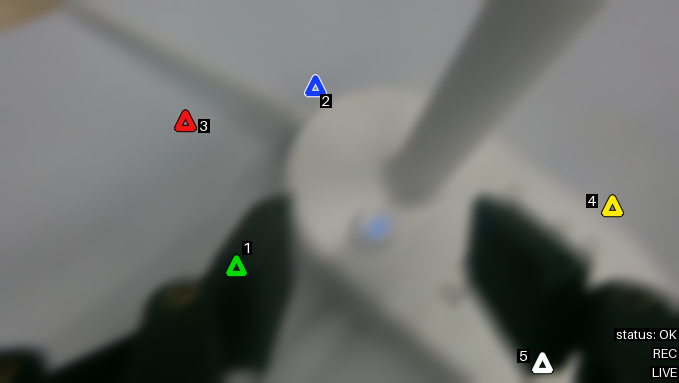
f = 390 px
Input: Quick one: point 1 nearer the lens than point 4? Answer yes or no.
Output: Yes.
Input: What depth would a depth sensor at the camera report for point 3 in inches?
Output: Approx. 7.3 inches.
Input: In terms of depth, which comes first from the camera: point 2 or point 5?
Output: Point 5.
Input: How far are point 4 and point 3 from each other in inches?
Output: Approx. 9.2 inches.
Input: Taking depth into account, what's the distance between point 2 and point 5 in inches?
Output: Approx. 6.9 inches.
